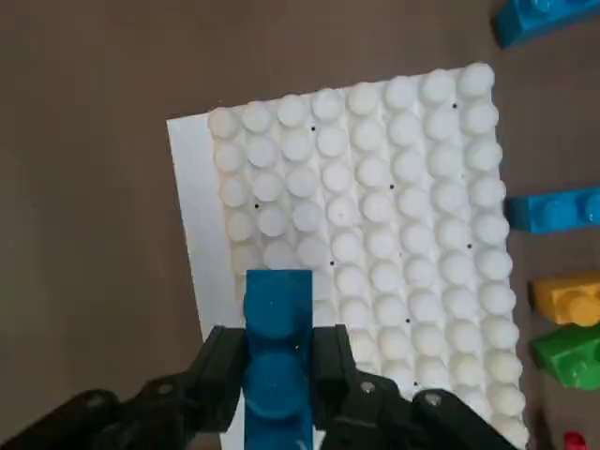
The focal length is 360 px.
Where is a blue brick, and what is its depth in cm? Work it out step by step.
Location: (559, 211)
Edge pixels: (552, 193), (556, 231)
Apparent size = √((556 - 552)² + (231 - 193)²) = 38 px
Actual size ≈ 3.2 cm
Distance = focal length · actual size / apparent size = 360 · 3.2 / 38 = 30.3 cm
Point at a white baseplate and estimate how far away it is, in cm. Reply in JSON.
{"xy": [367, 185], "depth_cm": 31.8}
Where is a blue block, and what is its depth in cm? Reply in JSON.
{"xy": [523, 19], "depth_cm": 29.2}
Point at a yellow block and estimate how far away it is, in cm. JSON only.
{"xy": [565, 299], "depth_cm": 30.6}
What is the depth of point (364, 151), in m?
0.32
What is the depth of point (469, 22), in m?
0.33
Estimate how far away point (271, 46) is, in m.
0.34
